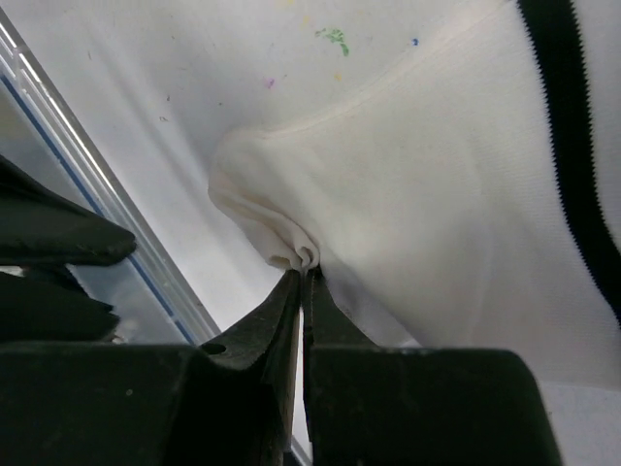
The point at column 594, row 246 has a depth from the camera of 8 centimetres.
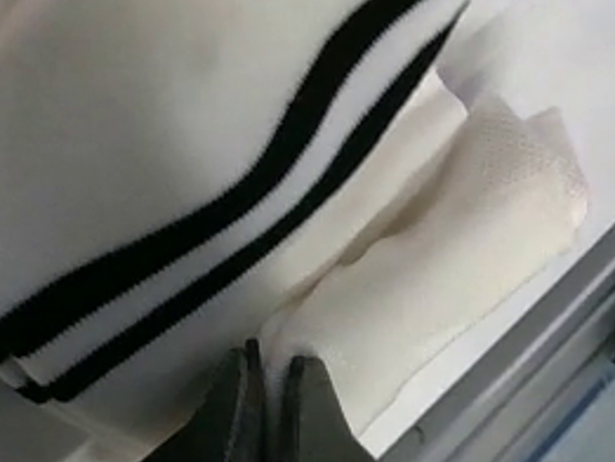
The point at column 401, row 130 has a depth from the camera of 14 centimetres.
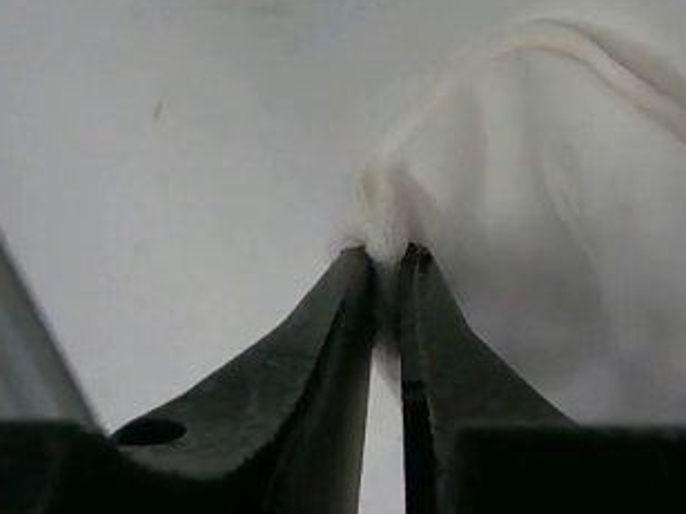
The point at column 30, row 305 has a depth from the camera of 24 centimetres.
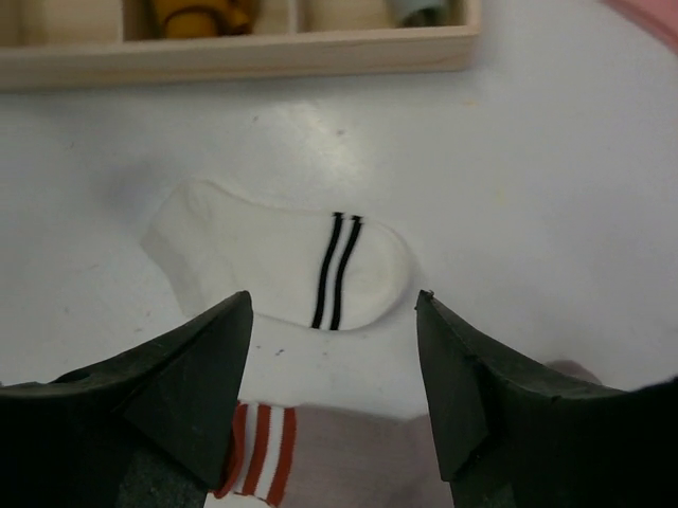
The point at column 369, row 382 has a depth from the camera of 30 centimetres.
